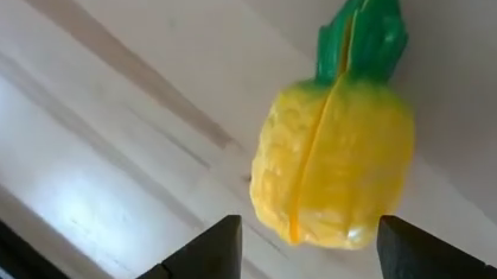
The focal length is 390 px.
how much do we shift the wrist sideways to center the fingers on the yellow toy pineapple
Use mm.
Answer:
5 to the right
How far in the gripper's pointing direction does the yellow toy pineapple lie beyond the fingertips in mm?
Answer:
7
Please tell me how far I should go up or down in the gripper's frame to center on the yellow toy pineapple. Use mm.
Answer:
26 up
